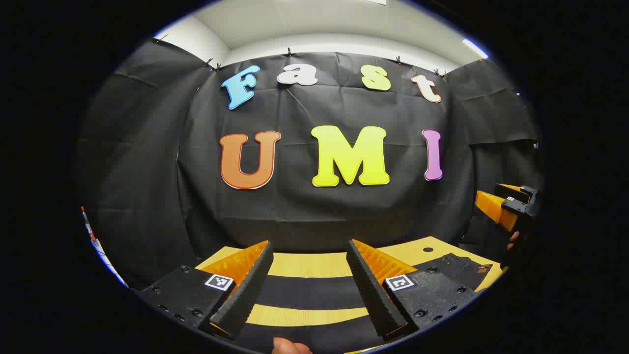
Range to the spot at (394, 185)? 616 millimetres
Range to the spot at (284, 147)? 650 millimetres
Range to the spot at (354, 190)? 620 millimetres
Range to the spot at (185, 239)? 563 millimetres
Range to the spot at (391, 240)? 627 millimetres
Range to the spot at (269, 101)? 662 millimetres
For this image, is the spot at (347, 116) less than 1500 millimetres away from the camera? yes
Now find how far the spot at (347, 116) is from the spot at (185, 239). 1073 millimetres
